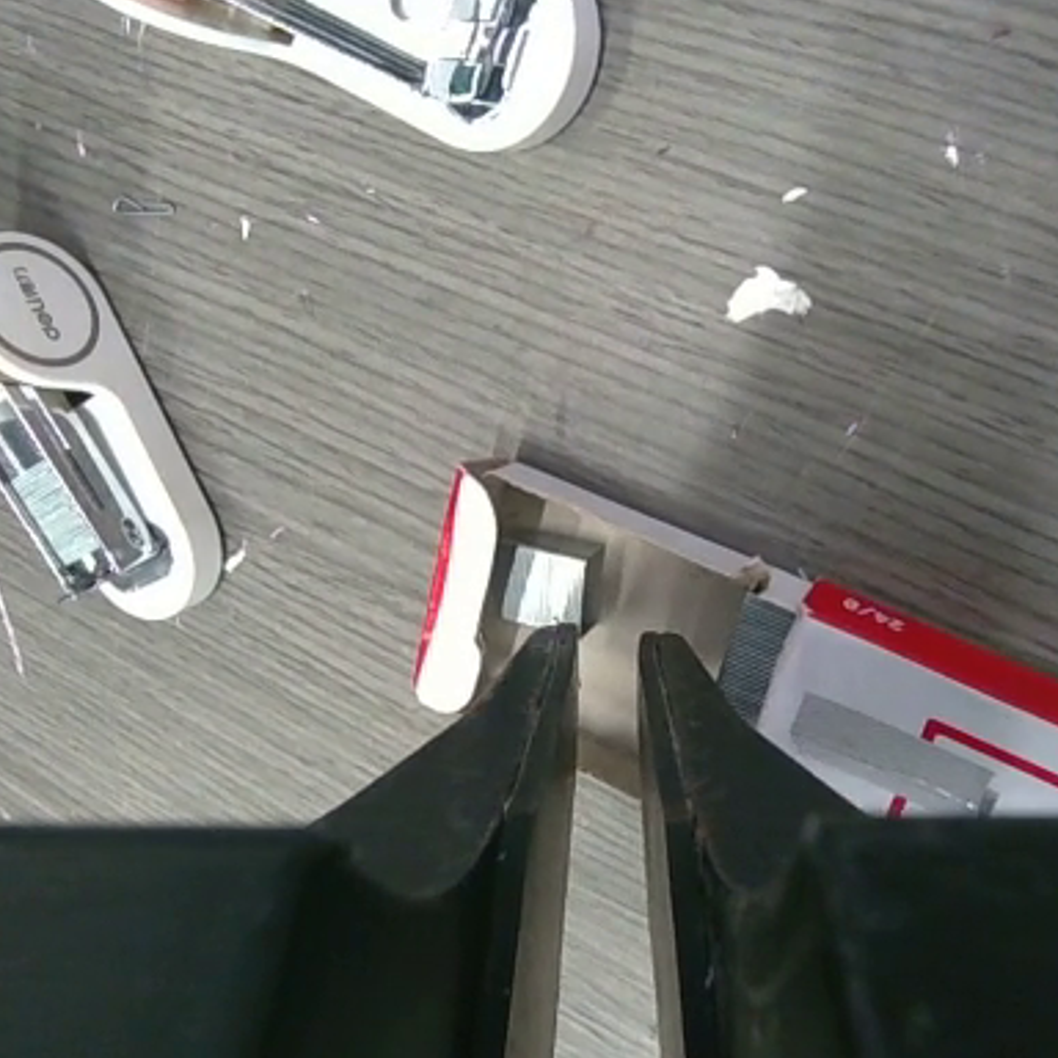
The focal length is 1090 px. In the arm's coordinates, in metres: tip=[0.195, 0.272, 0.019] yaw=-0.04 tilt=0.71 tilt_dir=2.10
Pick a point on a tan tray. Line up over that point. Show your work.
Tan tray: at (632, 574)
Going straight down, the gripper lands at: (627, 635)
Gap right in the image ≈ 0.002 m
Gap up in the image ≈ 0.010 m
Image right, in the arm's axes = (cos(yaw), sin(yaw)) = (cos(-0.04), sin(-0.04)) = (0.999, -0.040)
Image up, in the arm's axes = (-sin(yaw), cos(yaw)) = (0.040, 0.999)
Move = gap right * image right + gap up * image up = 0.002 * (0.999, -0.040) + 0.010 * (0.040, 0.999) = (0.002, 0.010) m
Goal = tip + move = (0.195, 0.272) + (0.002, 0.010) = (0.197, 0.282) m
Distance to move = sqrt(0.002^2 + 0.010^2) = 0.010 m
Lined up before moving (within 0.02 m)? 0.010 < 0.02, so yes
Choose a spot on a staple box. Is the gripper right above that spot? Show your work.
Staple box: at (1009, 739)
Going straight down, the gripper lands at: (627, 635)
Gap right in the image ≈ 0.054 m
Gap up in the image ≈ 0.000 m
Image right, in the arm's axes = (cos(yaw), sin(yaw)) = (cos(-0.04), sin(-0.04)) = (0.999, -0.040)
Image up, in the arm's axes = (-sin(yaw), cos(yaw)) = (0.040, 0.999)
Move = gap right * image right + gap up * image up = 0.054 * (0.999, -0.040) + 0.000 * (0.040, 0.999) = (0.054, -0.002) m
Goal = tip + move = (0.195, 0.272) + (0.054, -0.002) = (0.249, 0.270) m
Distance to move = sqrt(0.054^2 + (-0.002)^2) = 0.054 m
Lined up (within 0.02 m)? 0.054 >= 0.02, so no
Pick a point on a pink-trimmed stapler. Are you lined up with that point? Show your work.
Pink-trimmed stapler: at (348, 4)
Going straight down, the gripper lands at: (627, 635)
Gap right in the image ≈ -0.032 m
Gap up in the image ≈ 0.084 m
Image right, in the arm's axes = (cos(yaw), sin(yaw)) = (cos(-0.04), sin(-0.04)) = (0.999, -0.040)
Image up, in the arm's axes = (-sin(yaw), cos(yaw)) = (0.040, 0.999)
Move = gap right * image right + gap up * image up = -0.032 * (0.999, -0.040) + 0.084 * (0.040, 0.999) = (-0.029, 0.085) m
Goal = tip + move = (0.195, 0.272) + (-0.029, 0.085) = (0.166, 0.357) m
Distance to move = sqrt((-0.029)^2 + 0.085^2) = 0.090 m
Lined up (within 0.02 m)? 0.090 >= 0.02, so no
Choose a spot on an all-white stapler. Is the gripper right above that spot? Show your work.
All-white stapler: at (45, 417)
Going straight down, the gripper lands at: (627, 635)
Gap right in the image ≈ -0.095 m
Gap up in the image ≈ 0.026 m
Image right, in the arm's axes = (cos(yaw), sin(yaw)) = (cos(-0.04), sin(-0.04)) = (0.999, -0.040)
Image up, in the arm's axes = (-sin(yaw), cos(yaw)) = (0.040, 0.999)
Move = gap right * image right + gap up * image up = -0.095 * (0.999, -0.040) + 0.026 * (0.040, 0.999) = (-0.094, 0.030) m
Goal = tip + move = (0.195, 0.272) + (-0.094, 0.030) = (0.101, 0.302) m
Distance to move = sqrt((-0.094)^2 + 0.030^2) = 0.099 m
Lined up (within 0.02 m)? 0.099 >= 0.02, so no
